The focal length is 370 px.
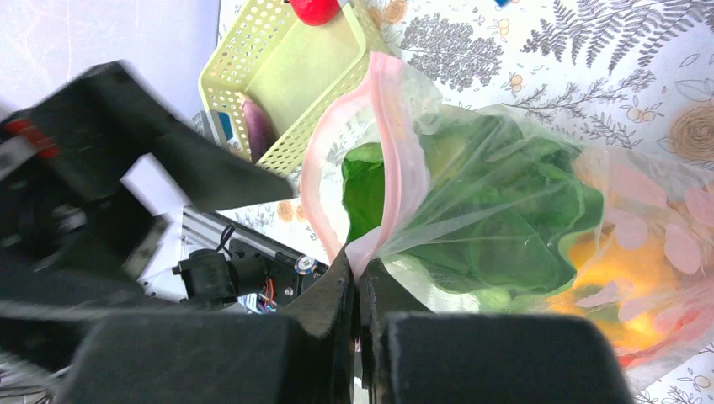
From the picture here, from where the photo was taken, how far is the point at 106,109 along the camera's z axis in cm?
19.5

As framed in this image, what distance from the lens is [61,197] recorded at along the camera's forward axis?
17.8cm

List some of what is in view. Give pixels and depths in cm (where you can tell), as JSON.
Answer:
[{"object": "pale green basket", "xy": [253, 50], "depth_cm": 57.2}, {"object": "pink zipper", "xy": [396, 143]}]

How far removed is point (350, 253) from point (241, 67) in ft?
1.859

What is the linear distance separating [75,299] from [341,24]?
0.469 metres

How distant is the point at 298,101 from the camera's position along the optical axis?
0.559m

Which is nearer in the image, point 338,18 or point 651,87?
point 651,87

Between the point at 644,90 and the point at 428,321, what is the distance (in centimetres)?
36.4

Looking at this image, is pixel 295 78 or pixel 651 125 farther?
pixel 295 78

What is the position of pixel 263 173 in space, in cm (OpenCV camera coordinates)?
(-5.7, -1.9, 21.3)

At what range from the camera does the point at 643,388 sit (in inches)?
11.96

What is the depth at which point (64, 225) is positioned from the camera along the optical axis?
0.574 feet

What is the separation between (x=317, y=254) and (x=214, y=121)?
0.262 metres

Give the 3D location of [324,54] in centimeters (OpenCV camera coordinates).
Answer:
(-5.1, -21.7, 51.9)

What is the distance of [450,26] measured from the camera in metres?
0.400

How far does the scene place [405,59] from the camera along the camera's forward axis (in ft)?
1.438

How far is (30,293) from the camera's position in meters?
0.125

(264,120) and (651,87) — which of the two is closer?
(651,87)
